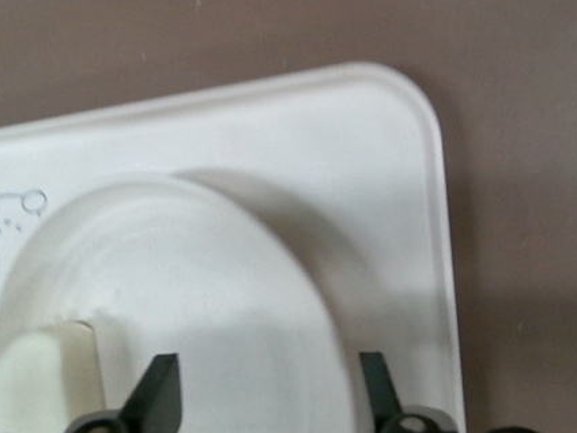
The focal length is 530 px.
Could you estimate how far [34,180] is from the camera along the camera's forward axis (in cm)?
30.4

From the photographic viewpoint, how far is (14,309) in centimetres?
29.7

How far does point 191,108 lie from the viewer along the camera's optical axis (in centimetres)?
26.0

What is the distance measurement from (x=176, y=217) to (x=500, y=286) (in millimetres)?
152

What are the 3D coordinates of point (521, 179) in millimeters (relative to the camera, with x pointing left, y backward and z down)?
(-91, -203, -15)

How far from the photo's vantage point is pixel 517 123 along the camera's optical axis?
0.202m

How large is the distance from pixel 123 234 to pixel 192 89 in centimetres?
8.3

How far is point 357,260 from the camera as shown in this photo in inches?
8.96

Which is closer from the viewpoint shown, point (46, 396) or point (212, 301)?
point (212, 301)

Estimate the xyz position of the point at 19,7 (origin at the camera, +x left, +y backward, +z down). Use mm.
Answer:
(159, -306, -123)

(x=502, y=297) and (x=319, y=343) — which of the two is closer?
(x=502, y=297)

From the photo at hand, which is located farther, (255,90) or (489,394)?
(255,90)

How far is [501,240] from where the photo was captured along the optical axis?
20.7cm

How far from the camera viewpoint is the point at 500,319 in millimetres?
210

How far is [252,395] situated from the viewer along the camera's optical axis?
250 millimetres

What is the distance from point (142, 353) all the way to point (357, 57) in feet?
0.591
